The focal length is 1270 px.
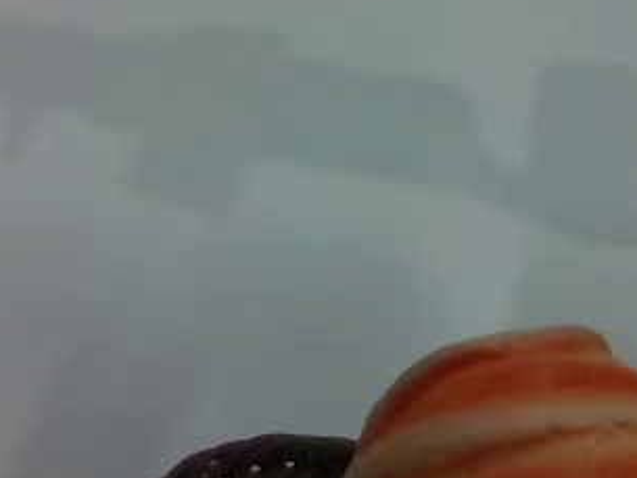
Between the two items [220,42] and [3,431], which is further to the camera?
[220,42]

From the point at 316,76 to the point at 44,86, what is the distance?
0.12m

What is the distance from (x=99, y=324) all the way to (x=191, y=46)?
164 millimetres

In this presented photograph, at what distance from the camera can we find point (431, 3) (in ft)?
2.01

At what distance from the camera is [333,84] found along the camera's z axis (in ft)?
1.85

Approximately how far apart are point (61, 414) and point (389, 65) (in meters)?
0.23

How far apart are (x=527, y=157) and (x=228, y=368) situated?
0.17 metres

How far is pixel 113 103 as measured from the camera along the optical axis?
0.54 metres

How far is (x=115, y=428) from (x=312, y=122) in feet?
0.57

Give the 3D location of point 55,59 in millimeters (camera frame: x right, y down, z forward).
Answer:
(-116, -79, 558)

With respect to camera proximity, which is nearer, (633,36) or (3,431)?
(3,431)

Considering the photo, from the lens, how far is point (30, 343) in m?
0.45

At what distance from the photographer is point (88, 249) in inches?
19.04

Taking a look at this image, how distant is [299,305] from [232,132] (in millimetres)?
97

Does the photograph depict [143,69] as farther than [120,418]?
Yes

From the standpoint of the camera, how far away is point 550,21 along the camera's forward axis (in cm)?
61.2

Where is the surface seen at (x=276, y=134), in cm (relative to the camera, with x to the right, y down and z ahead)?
(-1.8, -4.4, 53.7)

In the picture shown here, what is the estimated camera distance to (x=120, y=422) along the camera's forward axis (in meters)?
0.43

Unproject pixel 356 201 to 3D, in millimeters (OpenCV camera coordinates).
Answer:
(15, -15, 514)

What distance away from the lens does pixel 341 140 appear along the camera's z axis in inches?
21.22

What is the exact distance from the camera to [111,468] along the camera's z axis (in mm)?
422
